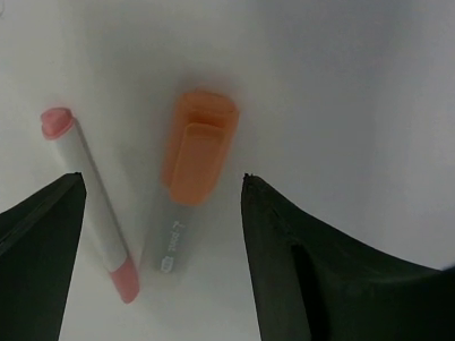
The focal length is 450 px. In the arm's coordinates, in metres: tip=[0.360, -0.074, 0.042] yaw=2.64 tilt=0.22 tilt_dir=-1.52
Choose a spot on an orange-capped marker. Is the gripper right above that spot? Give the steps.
Orange-capped marker: at (192, 169)
Where the gripper would land: (168, 140)
Gap right in the picture ≈ 0.010 m
Gap up in the picture ≈ -0.009 m
Picture right, in the arm's axes = (cos(yaw), sin(yaw)) = (cos(2.64), sin(2.64)) = (-0.877, 0.481)
Picture up, in the arm's axes = (-sin(yaw), cos(yaw)) = (-0.481, -0.877)
Move = gap right * picture right + gap up * picture up = 0.010 * (-0.877, 0.481) + (-0.009) * (-0.481, -0.877) = (-0.004, 0.013) m
Goal = tip + move = (0.360, -0.074) + (-0.004, 0.013) = (0.356, -0.061) m
Distance to move = sqrt((-0.004)^2 + 0.013^2) = 0.014 m
Lined up (within 0.02 m)? 0.014 < 0.02, so yes
